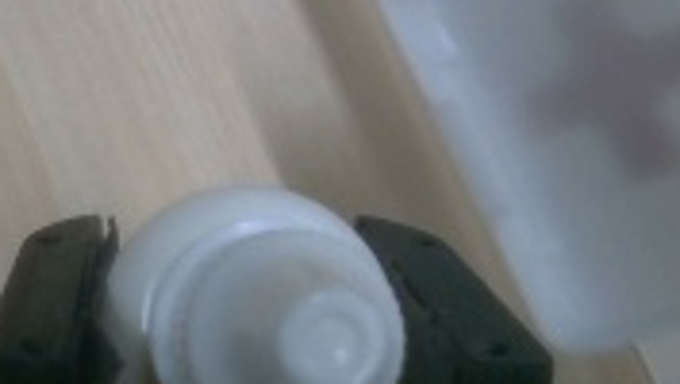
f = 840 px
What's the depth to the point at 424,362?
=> About 8.5 cm.
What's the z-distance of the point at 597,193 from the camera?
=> About 13.9 cm.
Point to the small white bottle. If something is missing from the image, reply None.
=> 259,343
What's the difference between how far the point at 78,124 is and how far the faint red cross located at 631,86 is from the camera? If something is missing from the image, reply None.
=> About 4.6 cm.
